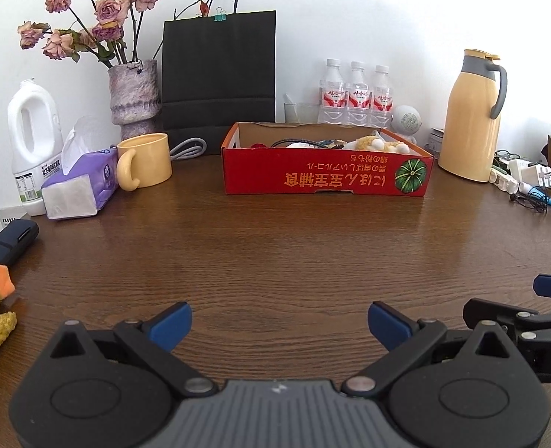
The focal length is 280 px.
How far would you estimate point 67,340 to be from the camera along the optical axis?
0.226 ft

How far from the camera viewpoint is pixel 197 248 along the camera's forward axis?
0.933 ft

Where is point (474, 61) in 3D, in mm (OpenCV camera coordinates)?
(438, -369, 417)

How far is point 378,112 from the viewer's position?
61.2cm

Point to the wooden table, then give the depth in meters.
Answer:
[282,254], 0.276 meters

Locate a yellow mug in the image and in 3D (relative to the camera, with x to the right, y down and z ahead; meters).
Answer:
(145, 165), at (-0.216, -0.098, 0.419)

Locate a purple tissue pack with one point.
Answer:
(81, 184)

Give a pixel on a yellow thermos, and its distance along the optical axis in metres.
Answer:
(472, 117), 0.462 metres

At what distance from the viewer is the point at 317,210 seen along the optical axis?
1.185 feet

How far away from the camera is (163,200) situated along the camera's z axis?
1.274 feet

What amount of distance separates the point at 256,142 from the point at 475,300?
52.6cm

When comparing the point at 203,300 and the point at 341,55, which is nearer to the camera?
the point at 203,300

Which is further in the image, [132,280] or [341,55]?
[341,55]

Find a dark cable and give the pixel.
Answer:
(297, 140)

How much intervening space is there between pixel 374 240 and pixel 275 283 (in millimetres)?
131

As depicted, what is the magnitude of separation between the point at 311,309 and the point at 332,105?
53.3 centimetres

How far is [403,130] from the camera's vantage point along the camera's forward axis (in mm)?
625

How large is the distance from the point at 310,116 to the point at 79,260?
0.560 meters

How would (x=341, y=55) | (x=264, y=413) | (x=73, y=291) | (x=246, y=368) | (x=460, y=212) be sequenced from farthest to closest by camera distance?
(x=341, y=55) > (x=460, y=212) > (x=73, y=291) > (x=246, y=368) > (x=264, y=413)

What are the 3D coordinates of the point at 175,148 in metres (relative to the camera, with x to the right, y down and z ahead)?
(-0.207, -0.157, 0.537)

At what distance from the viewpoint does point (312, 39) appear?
57.3 cm

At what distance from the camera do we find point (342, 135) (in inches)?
22.63
